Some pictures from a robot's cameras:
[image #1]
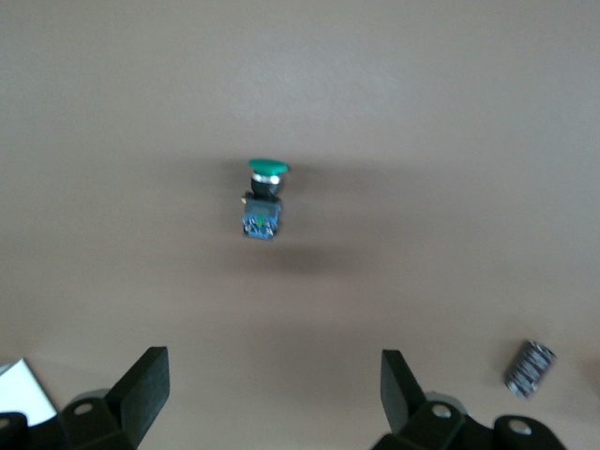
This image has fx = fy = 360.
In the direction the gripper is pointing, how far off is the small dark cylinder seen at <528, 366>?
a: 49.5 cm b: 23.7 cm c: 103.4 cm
b: 23.7 cm
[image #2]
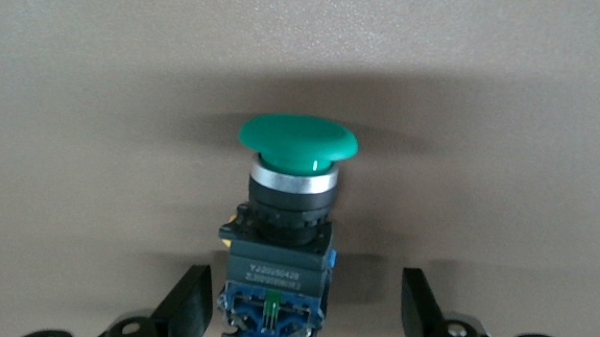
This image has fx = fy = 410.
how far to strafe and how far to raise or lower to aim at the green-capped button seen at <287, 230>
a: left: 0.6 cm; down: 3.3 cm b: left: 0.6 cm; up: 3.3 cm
b: left: 0.6 cm; up: 3.3 cm
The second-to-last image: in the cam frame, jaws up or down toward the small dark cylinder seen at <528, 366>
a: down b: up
a: down
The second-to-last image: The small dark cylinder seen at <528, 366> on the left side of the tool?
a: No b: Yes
a: No
